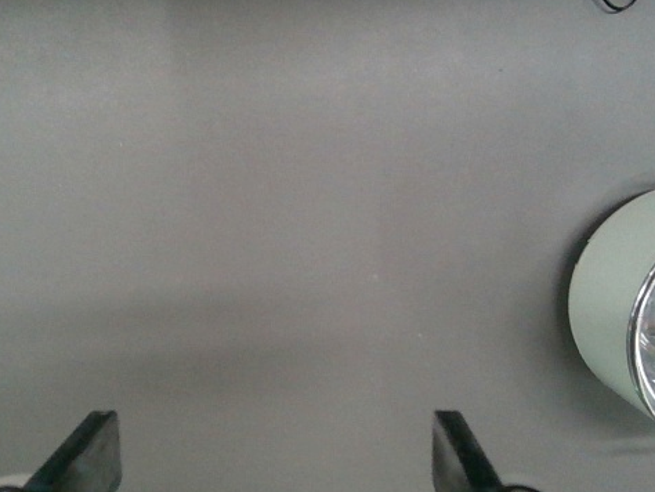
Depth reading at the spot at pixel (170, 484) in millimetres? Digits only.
638
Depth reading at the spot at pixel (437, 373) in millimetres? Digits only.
621
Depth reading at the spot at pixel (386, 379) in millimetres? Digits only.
620
